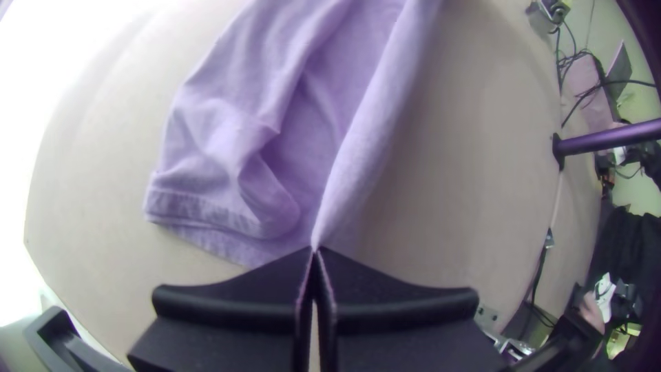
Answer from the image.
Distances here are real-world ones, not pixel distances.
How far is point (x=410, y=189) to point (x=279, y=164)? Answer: About 0.119 m.
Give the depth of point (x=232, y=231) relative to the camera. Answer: About 0.189 m.
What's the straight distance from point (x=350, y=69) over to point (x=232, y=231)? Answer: About 0.182 m.
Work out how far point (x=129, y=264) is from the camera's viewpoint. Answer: About 0.181 m.
